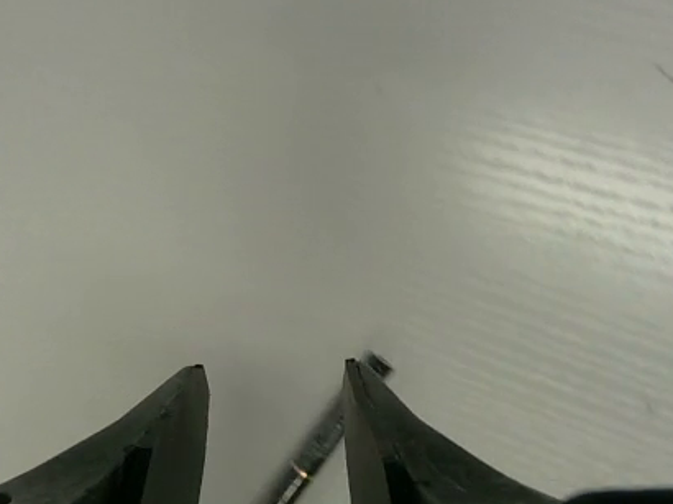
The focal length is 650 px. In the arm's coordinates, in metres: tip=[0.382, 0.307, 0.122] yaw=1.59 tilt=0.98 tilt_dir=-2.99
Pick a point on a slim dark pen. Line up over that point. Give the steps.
Slim dark pen: pixel (329, 432)
Where the gripper would land: (333, 369)
Error right in the picture ≈ -0.002 m
Error up in the picture ≈ -0.023 m
Picture right, in the arm's axes = (cos(yaw), sin(yaw)) = (cos(1.59), sin(1.59)) = (-0.019, 1.000)
Picture up, in the arm's axes = (-sin(yaw), cos(yaw)) = (-1.000, -0.019)
Move = error right × picture right + error up × picture up = -0.002 × (-0.019, 1.000) + (-0.023) × (-1.000, -0.019) = (0.023, -0.002) m
Target = tip + move = (0.382, 0.307) + (0.023, -0.002) = (0.405, 0.305) m
Distance to move = √(0.023² + (-0.002)²) = 0.023 m
Lined up before moving (within 0.02 m)? 0.023 ≥ 0.02, so no
